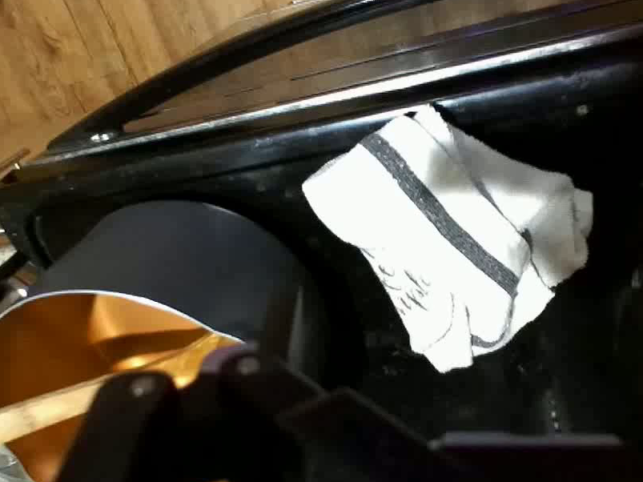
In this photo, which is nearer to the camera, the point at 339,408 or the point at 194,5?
the point at 339,408

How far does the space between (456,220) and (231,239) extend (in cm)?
15.5

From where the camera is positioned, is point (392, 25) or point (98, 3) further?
point (98, 3)

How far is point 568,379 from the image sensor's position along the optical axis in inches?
19.42

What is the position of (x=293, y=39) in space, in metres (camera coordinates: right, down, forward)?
(-0.025, -0.185, 0.542)

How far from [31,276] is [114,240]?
0.07m

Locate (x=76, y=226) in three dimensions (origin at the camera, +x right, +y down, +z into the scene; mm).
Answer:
(-202, -12, 496)

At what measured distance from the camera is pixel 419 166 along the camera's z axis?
1.162 feet

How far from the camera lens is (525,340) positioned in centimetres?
48.0

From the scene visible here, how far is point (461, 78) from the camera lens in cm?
39.0

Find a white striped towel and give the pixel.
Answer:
[448, 234]

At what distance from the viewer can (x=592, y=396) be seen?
1.633 ft

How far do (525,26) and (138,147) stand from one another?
1.015 feet

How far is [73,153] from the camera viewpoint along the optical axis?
19.78 inches

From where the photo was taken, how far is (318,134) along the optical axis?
407 millimetres

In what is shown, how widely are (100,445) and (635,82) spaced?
37.6 cm

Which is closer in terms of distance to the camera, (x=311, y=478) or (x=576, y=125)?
(x=311, y=478)

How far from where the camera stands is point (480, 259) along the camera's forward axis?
36.4 centimetres

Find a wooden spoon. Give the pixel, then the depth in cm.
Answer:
[0, 425], 37.3 cm
